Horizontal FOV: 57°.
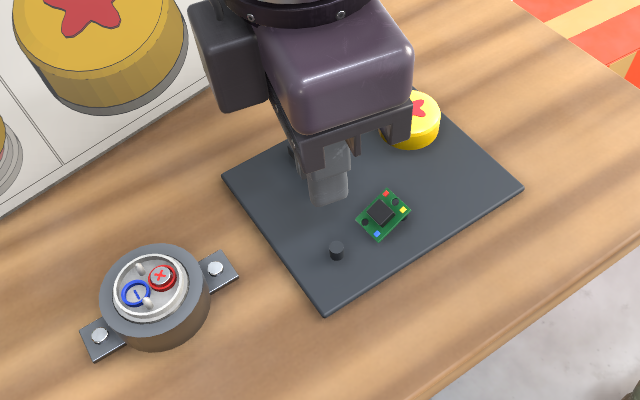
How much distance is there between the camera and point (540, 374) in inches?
44.03

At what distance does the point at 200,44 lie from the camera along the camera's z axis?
0.739ft

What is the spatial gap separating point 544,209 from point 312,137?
8.79 inches

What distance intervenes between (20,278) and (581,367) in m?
1.04

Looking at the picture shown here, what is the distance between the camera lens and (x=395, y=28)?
0.21 metres

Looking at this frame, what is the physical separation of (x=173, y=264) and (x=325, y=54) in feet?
0.62

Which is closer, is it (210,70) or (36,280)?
(210,70)

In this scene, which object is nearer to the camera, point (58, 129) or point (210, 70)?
point (210, 70)

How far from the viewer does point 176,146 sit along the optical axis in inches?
17.08

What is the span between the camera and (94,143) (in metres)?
0.42

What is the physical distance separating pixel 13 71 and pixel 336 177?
0.23 metres

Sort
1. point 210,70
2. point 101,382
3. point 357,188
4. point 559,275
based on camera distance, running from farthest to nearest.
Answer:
point 357,188 → point 559,275 → point 101,382 → point 210,70

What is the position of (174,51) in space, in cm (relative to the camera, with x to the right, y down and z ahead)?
(-10.8, -11.0, 44.1)

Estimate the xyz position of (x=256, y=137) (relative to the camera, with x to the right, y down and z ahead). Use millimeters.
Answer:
(-46, -46, 434)

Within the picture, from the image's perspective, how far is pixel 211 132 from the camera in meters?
0.44

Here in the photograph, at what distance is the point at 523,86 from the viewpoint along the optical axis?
0.45 m

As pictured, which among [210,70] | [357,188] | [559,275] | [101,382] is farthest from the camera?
[357,188]

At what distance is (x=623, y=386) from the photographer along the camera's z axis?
3.599 ft

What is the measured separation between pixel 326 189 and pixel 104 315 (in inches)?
5.68

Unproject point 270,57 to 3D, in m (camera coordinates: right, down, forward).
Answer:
(-0.018, -0.051, 0.212)

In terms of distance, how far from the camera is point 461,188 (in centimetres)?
39.1

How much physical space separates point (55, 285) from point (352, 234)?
0.19 metres

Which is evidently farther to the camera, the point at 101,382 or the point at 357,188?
the point at 357,188
